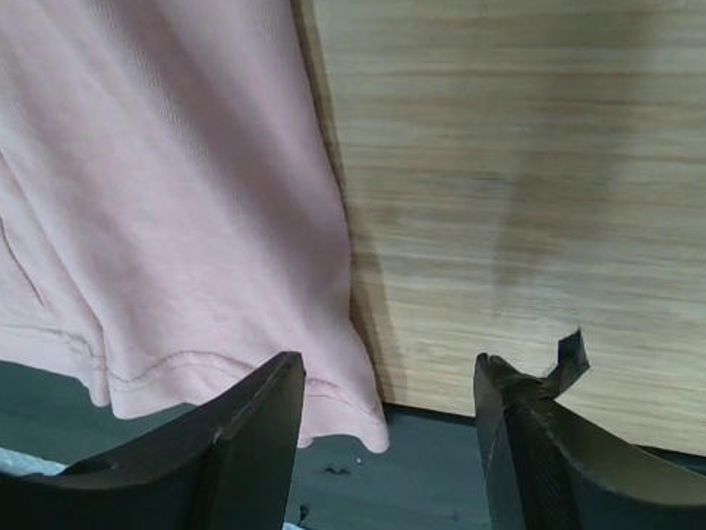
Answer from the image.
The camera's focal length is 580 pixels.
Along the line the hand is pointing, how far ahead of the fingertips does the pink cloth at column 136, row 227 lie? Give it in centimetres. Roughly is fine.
4 cm
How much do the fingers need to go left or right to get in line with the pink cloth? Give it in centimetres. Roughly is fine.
left: 8 cm
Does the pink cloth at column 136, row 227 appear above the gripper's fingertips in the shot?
yes
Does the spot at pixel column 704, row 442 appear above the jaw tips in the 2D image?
no
